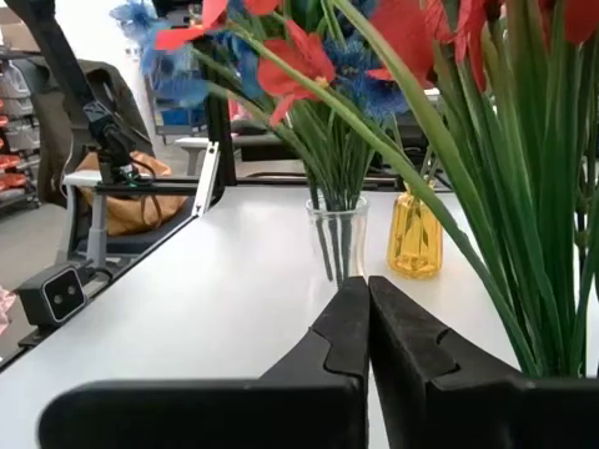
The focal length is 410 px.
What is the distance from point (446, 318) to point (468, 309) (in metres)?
0.029

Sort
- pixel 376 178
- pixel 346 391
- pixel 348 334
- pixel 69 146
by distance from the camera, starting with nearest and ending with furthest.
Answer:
pixel 346 391, pixel 348 334, pixel 376 178, pixel 69 146

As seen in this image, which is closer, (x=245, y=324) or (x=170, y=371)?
(x=170, y=371)

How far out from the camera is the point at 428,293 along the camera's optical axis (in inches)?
16.68

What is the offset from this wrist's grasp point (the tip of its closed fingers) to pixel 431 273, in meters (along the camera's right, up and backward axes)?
(0.135, -0.038, -0.351)

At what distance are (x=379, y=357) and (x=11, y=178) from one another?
471.7 centimetres

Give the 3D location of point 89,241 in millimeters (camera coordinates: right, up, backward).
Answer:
(-690, -56, -1377)

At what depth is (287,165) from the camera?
0.923 meters

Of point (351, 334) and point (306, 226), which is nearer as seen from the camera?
point (351, 334)

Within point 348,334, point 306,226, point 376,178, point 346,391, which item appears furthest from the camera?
point 376,178

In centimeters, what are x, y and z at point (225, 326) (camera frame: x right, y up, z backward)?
(-7.1, -9.9, -39.9)

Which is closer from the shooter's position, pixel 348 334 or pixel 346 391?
pixel 346 391

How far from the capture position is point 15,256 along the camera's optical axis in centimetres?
284.8

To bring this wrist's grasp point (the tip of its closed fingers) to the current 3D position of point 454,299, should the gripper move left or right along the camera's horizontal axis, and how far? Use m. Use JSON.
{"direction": "right", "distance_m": 0.144}

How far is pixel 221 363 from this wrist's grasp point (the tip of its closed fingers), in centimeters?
27.1

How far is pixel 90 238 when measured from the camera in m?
1.377

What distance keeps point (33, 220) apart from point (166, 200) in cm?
257.5

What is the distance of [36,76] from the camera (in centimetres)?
139.7

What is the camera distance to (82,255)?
1.472m

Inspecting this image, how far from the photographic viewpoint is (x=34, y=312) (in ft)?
1.292

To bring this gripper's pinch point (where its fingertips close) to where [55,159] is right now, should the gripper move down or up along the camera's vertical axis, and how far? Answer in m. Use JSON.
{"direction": "up", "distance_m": 0.249}

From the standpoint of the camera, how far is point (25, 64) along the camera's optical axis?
1.384 m

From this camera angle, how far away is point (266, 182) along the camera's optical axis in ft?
2.778

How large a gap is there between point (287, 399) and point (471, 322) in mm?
383

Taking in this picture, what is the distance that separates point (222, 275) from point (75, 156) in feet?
3.801

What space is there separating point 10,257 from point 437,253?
317.1 cm

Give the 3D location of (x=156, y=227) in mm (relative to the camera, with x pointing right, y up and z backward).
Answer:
(-533, -12, -1560)
